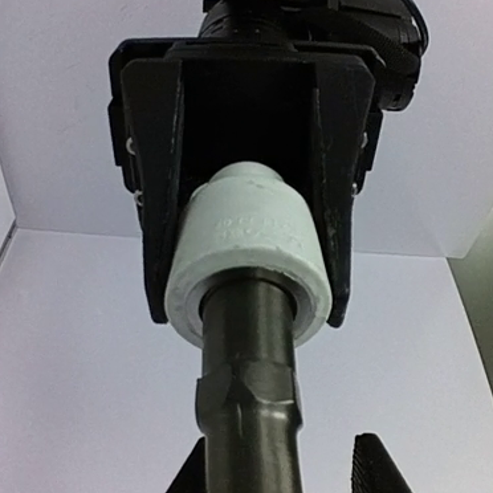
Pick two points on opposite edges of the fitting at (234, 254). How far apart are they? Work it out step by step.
Real size ≈ 3.2 cm
Edges: (174, 256), (321, 252)
Size in pixels = √((321 − 174)² + (256 − 252)²) = 147 px
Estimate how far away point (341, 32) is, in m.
0.224
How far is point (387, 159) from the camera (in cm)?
79.2
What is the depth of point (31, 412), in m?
0.576
